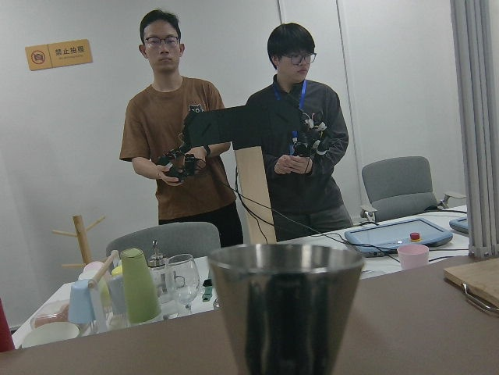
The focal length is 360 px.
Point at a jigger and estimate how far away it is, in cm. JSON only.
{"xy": [286, 294], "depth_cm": 19.7}
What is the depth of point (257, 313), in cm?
20.7
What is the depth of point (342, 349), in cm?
54.4
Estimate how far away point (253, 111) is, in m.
1.282
